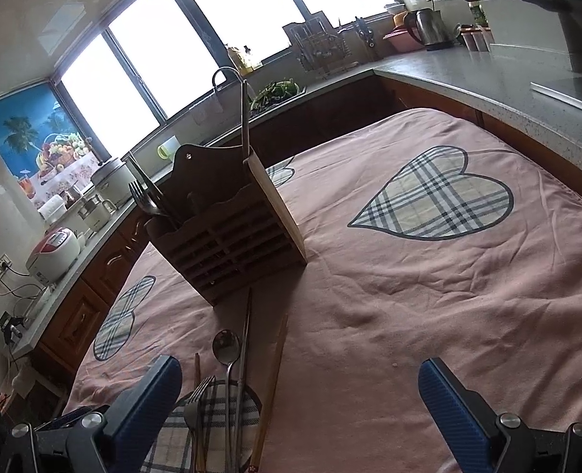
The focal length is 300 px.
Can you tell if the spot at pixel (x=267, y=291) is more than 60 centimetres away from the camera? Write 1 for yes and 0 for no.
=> 0
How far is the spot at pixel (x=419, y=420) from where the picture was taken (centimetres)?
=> ~14.8 centimetres
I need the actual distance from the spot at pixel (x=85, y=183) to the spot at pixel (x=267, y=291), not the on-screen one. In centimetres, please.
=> ~239.2 centimetres
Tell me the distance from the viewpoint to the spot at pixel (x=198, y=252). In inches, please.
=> ~13.2 inches
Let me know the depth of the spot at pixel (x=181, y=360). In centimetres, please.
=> ~31.1 centimetres
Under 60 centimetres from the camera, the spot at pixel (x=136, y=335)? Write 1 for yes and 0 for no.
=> 1
